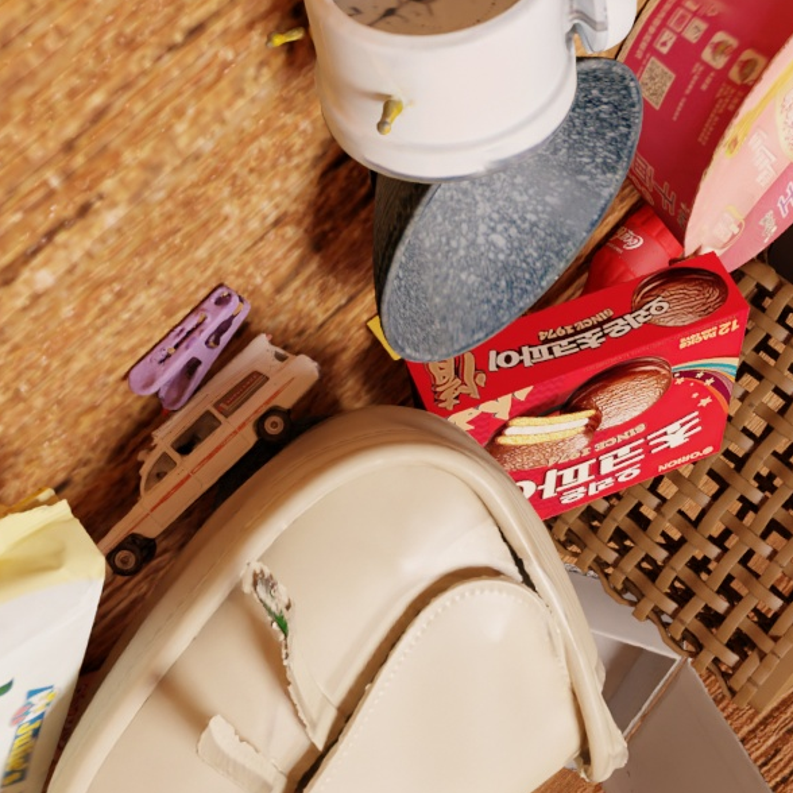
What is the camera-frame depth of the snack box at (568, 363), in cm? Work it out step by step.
Opposite edges: (427, 411), (739, 290)
True span parallel to the image plane ≈ 16.4 cm
Apparent span = √((739 - 427)² + (411 - 290)²) = 335 px
Focal length ≈ 1240 px
Distance from the camera = focal length × true span / apparent span = 1240 × 16.4 / 335 = 60.7 cm
